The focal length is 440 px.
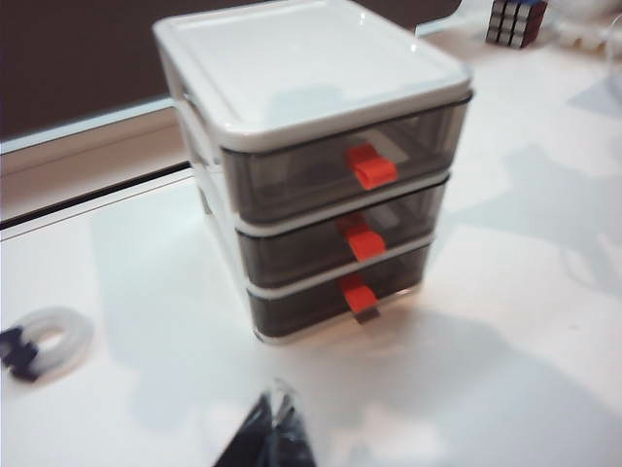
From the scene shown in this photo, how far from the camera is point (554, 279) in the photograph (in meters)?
0.34

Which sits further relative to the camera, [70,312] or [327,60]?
[70,312]

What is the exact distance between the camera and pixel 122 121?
53.7 centimetres

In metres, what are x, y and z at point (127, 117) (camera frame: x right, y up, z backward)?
(-0.234, 0.144, -0.543)

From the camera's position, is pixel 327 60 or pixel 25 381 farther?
pixel 25 381

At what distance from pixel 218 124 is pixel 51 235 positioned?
268mm

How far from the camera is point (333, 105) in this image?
200 mm

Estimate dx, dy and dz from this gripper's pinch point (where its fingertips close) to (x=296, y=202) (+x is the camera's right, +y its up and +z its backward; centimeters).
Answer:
(-0.2, 5.4, -12.9)

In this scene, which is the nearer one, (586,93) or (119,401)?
(119,401)

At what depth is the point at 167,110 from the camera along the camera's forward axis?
0.56 meters

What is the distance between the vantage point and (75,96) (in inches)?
19.25

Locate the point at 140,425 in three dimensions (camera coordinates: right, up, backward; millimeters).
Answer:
(-104, -111, -258)

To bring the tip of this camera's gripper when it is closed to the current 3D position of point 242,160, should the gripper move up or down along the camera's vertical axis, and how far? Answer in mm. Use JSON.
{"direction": "up", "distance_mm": 72}

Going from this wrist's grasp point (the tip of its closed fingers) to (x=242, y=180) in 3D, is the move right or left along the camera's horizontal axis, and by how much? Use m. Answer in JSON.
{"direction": "left", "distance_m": 0.027}

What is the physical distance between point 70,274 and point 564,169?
46.4 centimetres

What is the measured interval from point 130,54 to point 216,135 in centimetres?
36.5

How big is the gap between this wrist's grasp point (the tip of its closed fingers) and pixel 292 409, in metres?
0.18

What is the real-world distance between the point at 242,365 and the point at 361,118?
0.18 meters

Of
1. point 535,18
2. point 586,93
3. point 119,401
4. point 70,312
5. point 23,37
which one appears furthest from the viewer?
point 535,18

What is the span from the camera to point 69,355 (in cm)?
29.3

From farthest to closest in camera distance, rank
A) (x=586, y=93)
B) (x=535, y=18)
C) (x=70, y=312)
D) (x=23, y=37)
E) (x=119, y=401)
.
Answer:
(x=535, y=18)
(x=586, y=93)
(x=23, y=37)
(x=70, y=312)
(x=119, y=401)

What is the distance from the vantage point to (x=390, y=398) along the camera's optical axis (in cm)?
27.0

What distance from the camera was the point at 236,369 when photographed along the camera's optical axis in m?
0.28

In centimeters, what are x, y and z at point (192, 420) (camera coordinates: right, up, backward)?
(-7.4, -10.9, -26.0)

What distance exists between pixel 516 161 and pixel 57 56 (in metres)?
0.48

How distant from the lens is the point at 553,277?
1.120ft

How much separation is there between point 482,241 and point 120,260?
299 millimetres
